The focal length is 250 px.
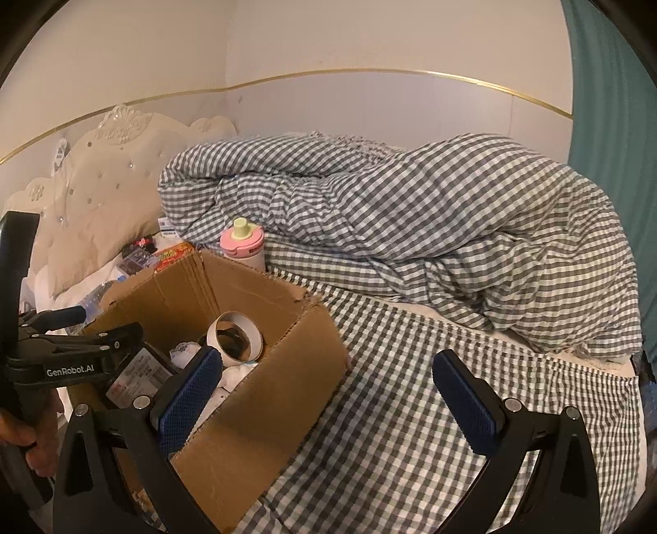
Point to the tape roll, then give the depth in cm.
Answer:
(234, 337), 35.8 cm

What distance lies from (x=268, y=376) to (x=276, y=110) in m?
1.561

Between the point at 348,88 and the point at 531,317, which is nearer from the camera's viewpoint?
the point at 531,317

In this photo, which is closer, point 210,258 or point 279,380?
point 279,380

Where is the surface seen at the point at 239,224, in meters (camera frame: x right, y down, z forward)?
(-0.162, -0.094, 0.434)

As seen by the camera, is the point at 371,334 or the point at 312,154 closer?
the point at 371,334

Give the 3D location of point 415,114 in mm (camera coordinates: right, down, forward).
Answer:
(412, -768, 981)

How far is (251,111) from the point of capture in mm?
1358

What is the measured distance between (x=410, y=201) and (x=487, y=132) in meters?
0.927

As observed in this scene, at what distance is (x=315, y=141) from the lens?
571mm

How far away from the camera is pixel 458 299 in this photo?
0.463m

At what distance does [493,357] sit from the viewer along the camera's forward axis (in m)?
0.358

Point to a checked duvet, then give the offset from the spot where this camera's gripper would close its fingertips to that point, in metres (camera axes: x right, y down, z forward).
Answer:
(411, 230), offset (0.139, -0.114, 0.286)

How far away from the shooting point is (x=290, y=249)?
53.5cm

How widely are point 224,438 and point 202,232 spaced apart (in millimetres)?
559

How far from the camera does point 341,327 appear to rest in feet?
1.444

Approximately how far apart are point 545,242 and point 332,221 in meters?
0.389

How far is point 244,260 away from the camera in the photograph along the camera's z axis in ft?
1.459

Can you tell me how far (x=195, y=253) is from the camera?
0.359 meters
